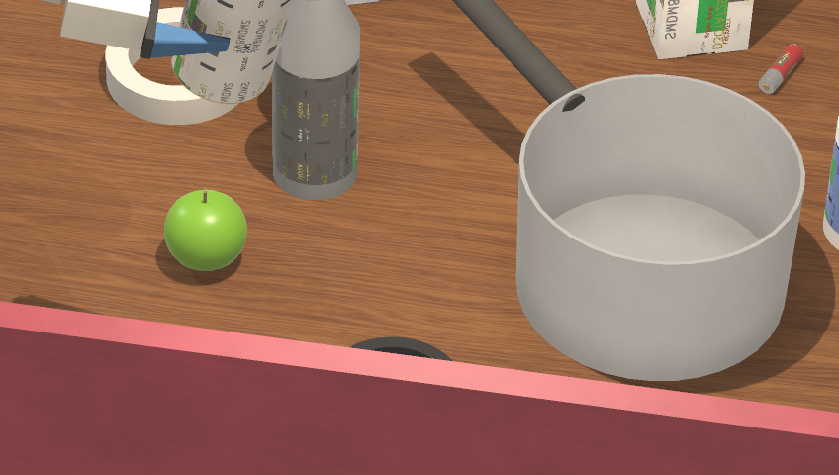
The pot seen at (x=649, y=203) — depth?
2.6 m
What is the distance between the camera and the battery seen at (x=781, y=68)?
2.7 m
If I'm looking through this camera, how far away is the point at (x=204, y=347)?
2.0 m
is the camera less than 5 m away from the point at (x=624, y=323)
Yes
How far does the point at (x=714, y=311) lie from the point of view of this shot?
2.4 m
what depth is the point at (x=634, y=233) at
2.6 m
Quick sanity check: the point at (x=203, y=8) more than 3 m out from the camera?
No
